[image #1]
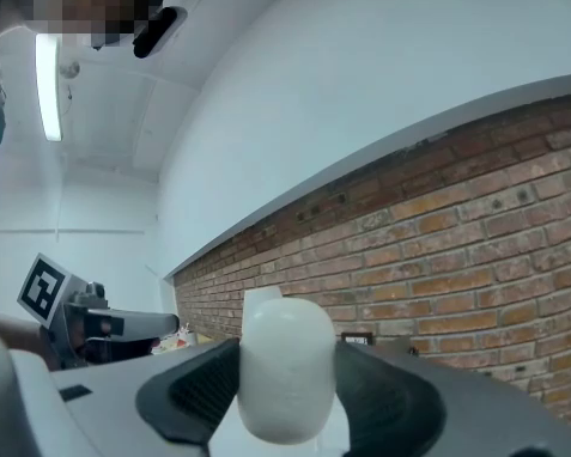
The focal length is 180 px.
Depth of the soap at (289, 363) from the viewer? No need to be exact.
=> roughly 3 inches
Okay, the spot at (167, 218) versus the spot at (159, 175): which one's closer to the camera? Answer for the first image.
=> the spot at (167, 218)
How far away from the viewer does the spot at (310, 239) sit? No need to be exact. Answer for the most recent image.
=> roughly 28 inches
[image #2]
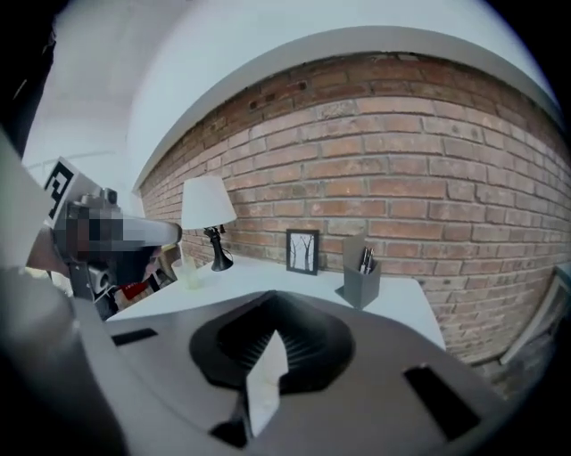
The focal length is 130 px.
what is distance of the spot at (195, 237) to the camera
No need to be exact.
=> roughly 31 inches
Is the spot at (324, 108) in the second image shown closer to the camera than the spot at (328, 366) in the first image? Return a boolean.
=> false
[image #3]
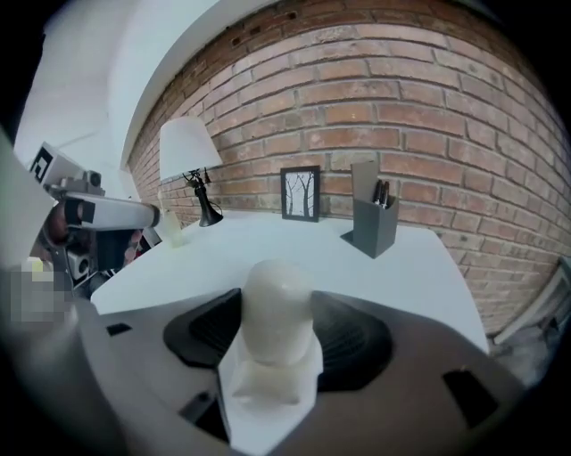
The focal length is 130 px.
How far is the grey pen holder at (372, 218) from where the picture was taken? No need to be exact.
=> roughly 8 inches
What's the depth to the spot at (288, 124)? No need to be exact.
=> roughly 12 inches
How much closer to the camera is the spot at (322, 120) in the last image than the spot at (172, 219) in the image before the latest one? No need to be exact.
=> 25 inches
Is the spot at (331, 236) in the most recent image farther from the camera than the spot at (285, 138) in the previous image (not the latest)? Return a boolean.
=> false
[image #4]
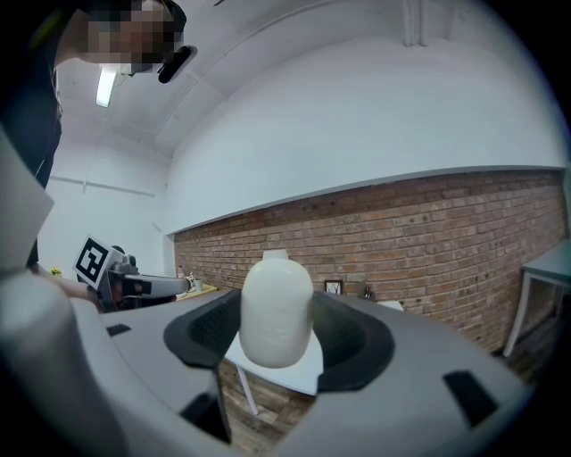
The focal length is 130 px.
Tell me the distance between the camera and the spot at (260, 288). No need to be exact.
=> roughly 3 inches
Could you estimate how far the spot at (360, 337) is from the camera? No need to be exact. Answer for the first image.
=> roughly 20 inches
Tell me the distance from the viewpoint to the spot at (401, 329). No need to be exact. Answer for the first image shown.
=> roughly 17 inches
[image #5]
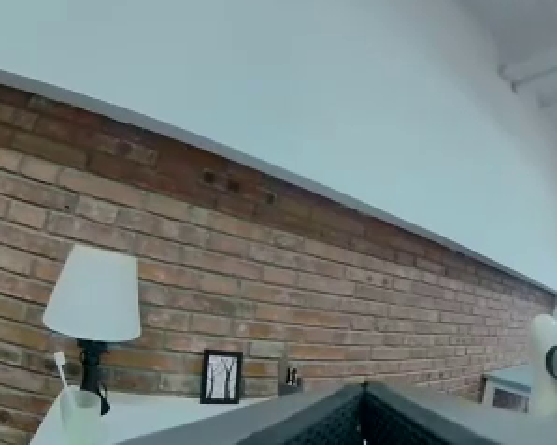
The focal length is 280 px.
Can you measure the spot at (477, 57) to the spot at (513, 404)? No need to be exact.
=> roughly 96 inches
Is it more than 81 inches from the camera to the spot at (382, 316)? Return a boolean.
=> false
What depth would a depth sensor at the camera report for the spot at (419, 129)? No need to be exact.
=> roughly 40 inches
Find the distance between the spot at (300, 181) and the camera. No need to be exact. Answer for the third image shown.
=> roughly 14 inches
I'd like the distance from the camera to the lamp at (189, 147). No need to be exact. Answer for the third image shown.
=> roughly 12 inches
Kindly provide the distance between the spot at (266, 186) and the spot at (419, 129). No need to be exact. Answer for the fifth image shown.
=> roughly 26 inches
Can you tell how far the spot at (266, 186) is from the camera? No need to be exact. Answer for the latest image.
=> roughly 35 inches
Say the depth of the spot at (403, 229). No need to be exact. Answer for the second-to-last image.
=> roughly 24 inches
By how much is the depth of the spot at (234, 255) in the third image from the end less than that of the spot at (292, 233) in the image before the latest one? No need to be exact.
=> 25 inches
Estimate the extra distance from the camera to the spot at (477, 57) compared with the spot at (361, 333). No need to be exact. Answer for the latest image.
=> roughly 15 inches
